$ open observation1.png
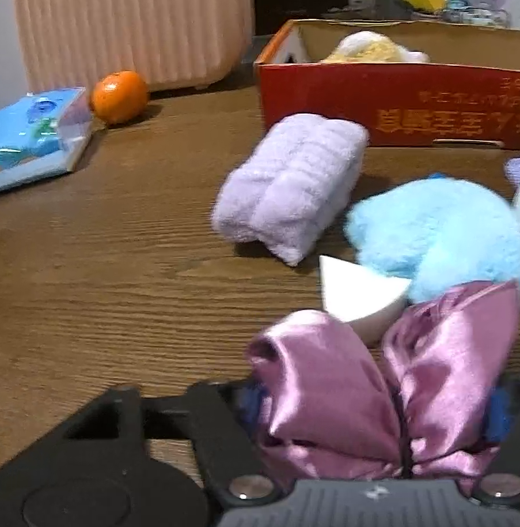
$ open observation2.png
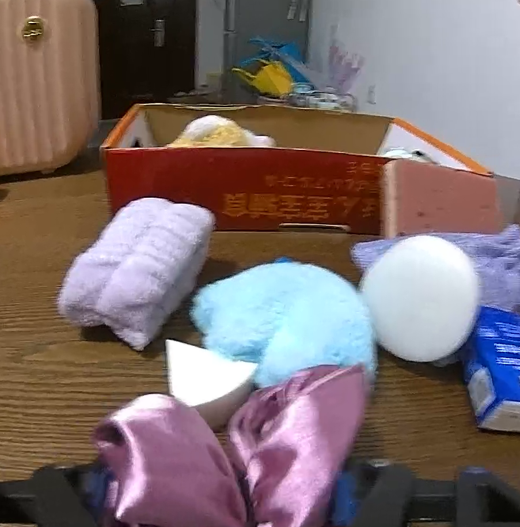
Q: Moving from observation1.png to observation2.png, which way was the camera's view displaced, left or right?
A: Right
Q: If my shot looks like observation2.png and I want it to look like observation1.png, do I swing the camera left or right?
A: Left
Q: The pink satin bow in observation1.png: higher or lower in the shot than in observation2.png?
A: Higher
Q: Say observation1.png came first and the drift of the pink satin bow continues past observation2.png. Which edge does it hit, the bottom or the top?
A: The bottom
